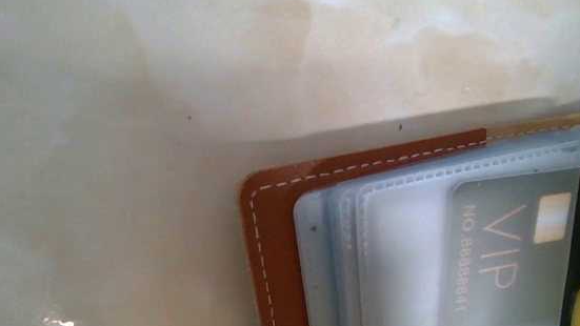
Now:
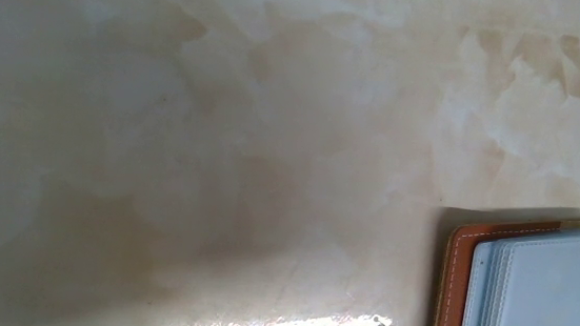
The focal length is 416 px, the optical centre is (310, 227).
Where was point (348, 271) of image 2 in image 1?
[39, 272]
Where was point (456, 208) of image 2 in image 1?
[230, 128]
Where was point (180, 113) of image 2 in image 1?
out of view
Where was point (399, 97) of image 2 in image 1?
out of view
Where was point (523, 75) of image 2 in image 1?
out of view
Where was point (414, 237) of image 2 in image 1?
[155, 193]
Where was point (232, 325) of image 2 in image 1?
out of view
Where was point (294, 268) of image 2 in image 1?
out of view
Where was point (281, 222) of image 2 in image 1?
out of view
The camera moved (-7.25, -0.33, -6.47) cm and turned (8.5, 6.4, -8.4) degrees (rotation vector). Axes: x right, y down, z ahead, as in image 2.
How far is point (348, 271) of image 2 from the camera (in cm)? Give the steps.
In image 1: (39, 272)
Lens distortion: small
Without the rotation = (39, 272) rotated by (-8.5, -6.4, 8.4) degrees = (-49, 294)
Parallax in x = -49 - 348 = -397 px
Pixels from centre = -49 - 310 = -359 px
Depth = (focal length * move right - pixels from centre * move ahead) / parallax = (416 * (-7.25) - (-359) * (-6.47)) / (-397) = (-3016 - 2322.73) / (-397) = -5338.73 / (-397) = 13.4 cm
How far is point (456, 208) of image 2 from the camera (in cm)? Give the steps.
In image 1: (230, 128)
Lens distortion: small
Without the rotation = (230, 128) rotated by (-8.5, -6.4, 8.4) degrees = (194, 176)
Parallax in x = 194 - 456 = -262 px
Pixels from centre = 194 - 310 = -116 px
Depth = (focal length * move right - pixels from centre * move ahead) / parallax = (416 * (-7.25) - (-116) * (-6.47)) / (-262) = (-3016 - 750.52) / (-262) = -3766.52 / (-262) = 14.4 cm
